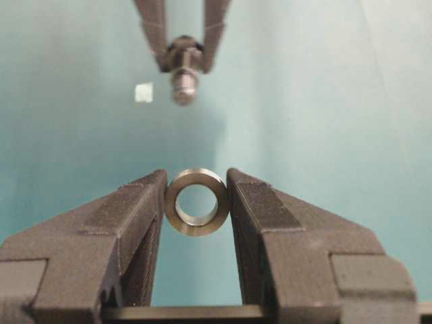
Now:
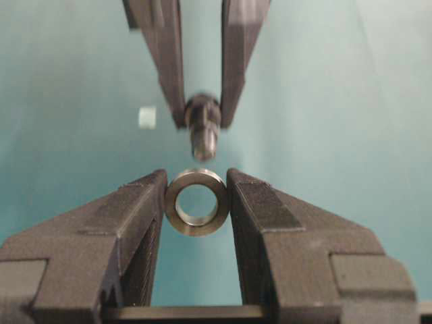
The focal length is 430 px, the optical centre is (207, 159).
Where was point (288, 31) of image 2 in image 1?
out of view
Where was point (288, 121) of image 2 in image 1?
[278, 84]
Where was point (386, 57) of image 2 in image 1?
[377, 20]
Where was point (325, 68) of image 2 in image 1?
[315, 32]
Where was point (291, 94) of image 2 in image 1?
[281, 57]
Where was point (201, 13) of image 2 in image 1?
out of view
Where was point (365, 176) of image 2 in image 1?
[355, 136]
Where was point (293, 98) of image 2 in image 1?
[284, 61]
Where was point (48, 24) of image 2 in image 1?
out of view
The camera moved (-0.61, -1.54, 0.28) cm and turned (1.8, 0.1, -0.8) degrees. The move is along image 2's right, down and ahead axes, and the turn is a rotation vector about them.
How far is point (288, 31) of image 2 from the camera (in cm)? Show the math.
Same point in image 1: out of view, so can't triangulate
Depth ≈ 33.1 cm
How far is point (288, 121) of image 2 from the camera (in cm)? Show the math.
Same point in image 1: (278, 84)
Lens distortion: small
With the camera's turn undone = (278, 84) rotated by (-1.8, -0.1, 0.8) degrees = (278, 99)
Disparity in y = 99 - 121 = -22 px
Pixels from centre = 99 - 159 = -60 px
Depth = (focal length * move down - pixels from centre * move ahead) / disparity = (430 * (-1.54) - (-60) * 0.28) / (-22) = (-662.2 - (-16.8)) / (-22) = -645.4 / (-22) = 29.3 cm
